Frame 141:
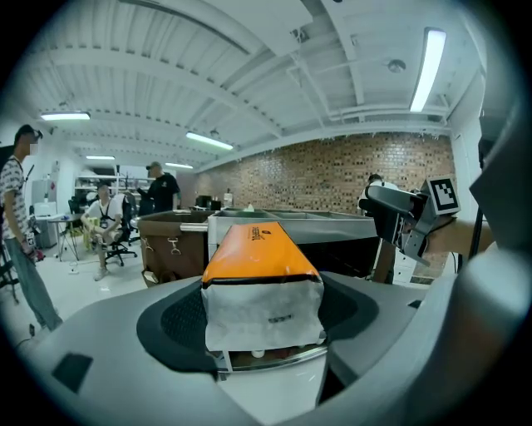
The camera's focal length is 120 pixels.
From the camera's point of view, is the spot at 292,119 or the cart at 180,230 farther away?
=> the spot at 292,119
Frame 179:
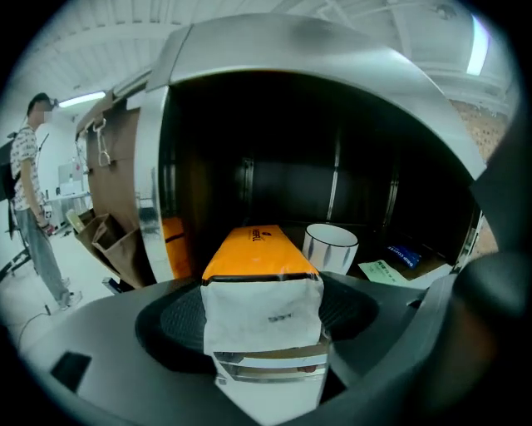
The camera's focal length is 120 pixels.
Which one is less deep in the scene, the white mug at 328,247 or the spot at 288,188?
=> the white mug at 328,247
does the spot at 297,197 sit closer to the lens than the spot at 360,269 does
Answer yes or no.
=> no
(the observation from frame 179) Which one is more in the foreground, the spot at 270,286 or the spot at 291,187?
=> the spot at 270,286
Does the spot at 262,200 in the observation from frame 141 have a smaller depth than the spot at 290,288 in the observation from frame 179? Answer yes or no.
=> no
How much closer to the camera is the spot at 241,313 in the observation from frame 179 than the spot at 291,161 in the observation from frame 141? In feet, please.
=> 8.8ft
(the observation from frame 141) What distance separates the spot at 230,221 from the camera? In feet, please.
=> roughly 1.1ft
